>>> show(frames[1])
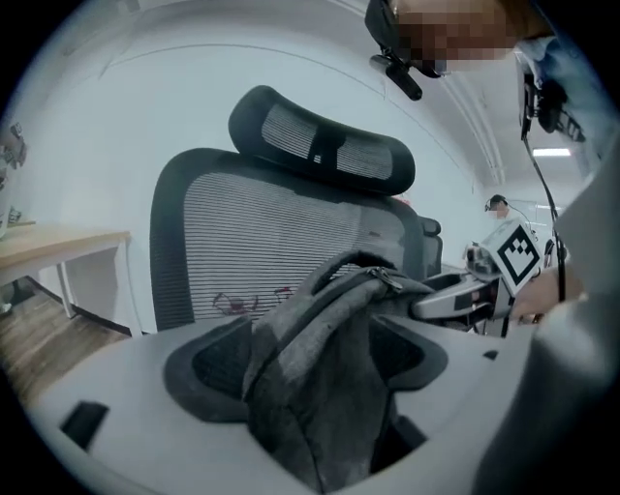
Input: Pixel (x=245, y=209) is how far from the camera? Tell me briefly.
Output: Somewhere near 0.202 meters.
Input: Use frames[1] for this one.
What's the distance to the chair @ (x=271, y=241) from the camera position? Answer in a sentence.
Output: It's 0.214 meters away.
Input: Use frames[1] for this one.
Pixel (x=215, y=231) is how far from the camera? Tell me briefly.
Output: Estimated at 0.182 meters.
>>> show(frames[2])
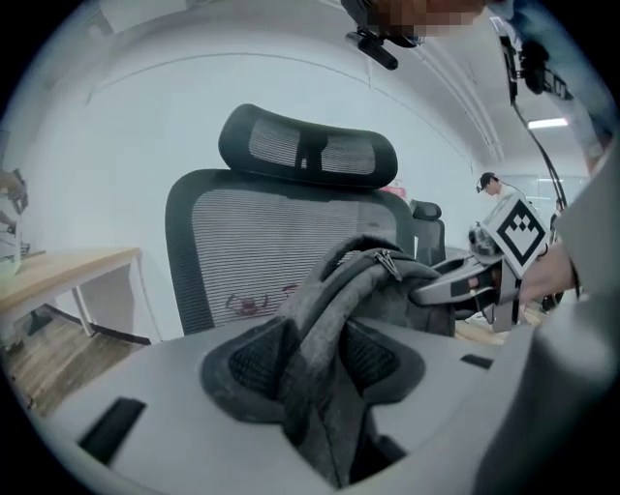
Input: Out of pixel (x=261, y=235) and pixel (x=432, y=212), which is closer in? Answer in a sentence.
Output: It's pixel (x=261, y=235).
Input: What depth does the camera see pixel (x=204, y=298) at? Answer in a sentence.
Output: It's 0.196 meters away.
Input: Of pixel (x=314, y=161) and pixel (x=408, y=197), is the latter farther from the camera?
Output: yes
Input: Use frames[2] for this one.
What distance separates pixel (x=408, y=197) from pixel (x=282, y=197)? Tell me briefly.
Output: About 1.190 meters, straight-line.
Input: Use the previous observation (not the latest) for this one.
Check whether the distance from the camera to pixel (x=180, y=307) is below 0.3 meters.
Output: yes
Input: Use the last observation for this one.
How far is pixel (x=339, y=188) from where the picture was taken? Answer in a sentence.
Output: That's 0.298 meters.
